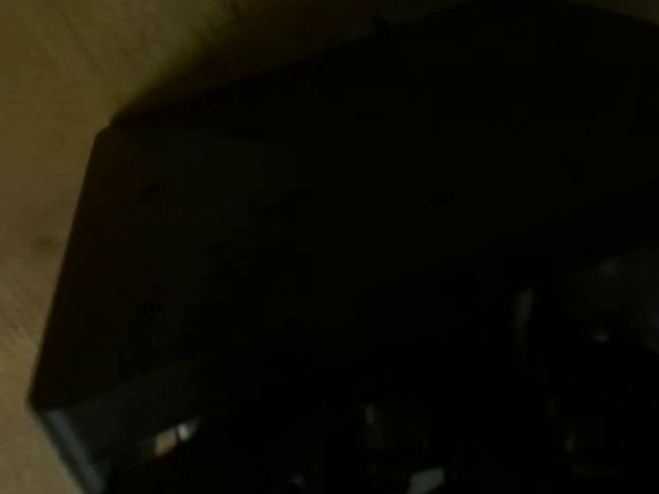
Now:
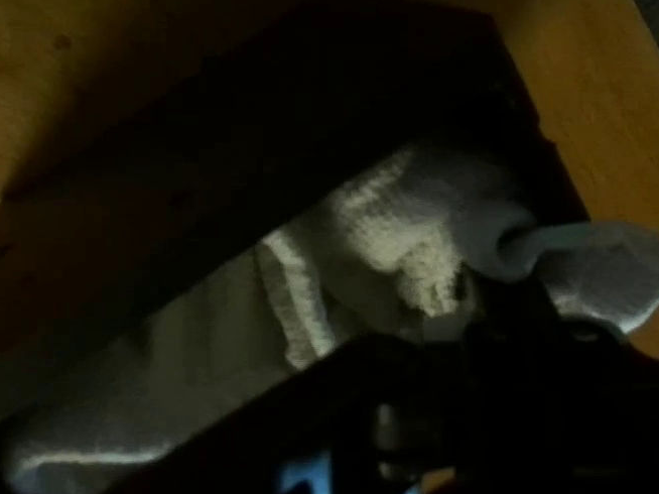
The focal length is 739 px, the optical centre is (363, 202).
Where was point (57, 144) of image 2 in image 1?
[191, 60]
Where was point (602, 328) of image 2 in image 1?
on the gripper
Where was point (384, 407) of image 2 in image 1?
on the gripper
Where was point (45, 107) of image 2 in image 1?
[194, 15]
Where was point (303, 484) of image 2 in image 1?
on the gripper
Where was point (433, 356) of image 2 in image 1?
on the gripper
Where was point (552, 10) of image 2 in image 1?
out of view
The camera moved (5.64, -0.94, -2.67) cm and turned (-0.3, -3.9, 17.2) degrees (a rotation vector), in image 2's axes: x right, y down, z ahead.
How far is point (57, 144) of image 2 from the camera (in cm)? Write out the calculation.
Same point in image 1: (191, 60)
Lens distortion: small
Corrected for the turn = (191, 60) rotated by (0.3, 3.9, -17.2) degrees = (208, 107)
Disparity in x = 208 − 57 = 151 px
Pixels from centre = 208 − 363 = -155 px
Depth = (focal length × move right − pixels from centre × move ahead) ÷ disparity = (739 × 5.64 − (-155) × (-2.67)) ÷ 151 = (4167.96 − 413.85) ÷ 151 = 3754.11 ÷ 151 = 24.9 cm
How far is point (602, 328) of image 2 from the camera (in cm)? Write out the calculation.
Same point in image 1: it moves with the camera, so can't triangulate
Depth by eye ≈ 12.8 cm
